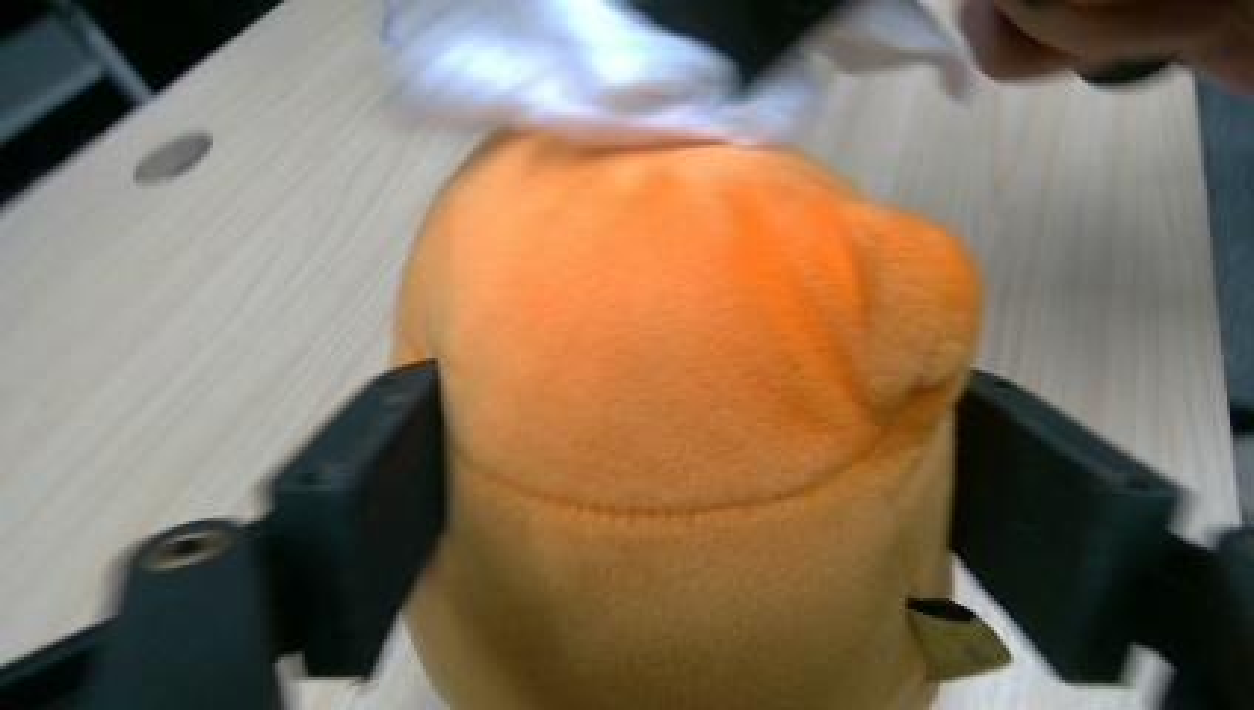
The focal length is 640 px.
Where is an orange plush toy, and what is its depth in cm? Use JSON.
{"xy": [693, 320], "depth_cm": 6.9}
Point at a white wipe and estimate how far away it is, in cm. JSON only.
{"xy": [563, 66], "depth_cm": 9.4}
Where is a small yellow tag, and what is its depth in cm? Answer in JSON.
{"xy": [965, 649], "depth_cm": 8.3}
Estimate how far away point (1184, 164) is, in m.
0.239
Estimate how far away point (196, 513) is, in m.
0.228
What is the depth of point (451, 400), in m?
0.081
